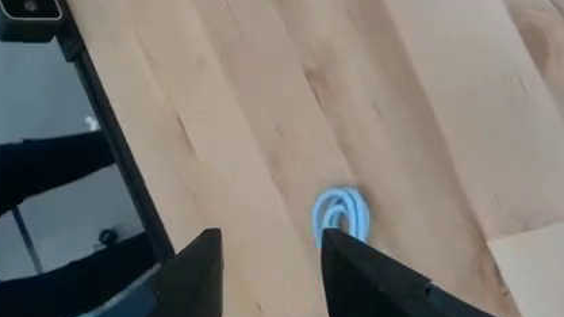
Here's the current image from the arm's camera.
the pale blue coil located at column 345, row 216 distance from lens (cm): 24.0
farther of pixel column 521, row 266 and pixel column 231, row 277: pixel column 231, row 277
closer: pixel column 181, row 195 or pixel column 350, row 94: pixel column 350, row 94
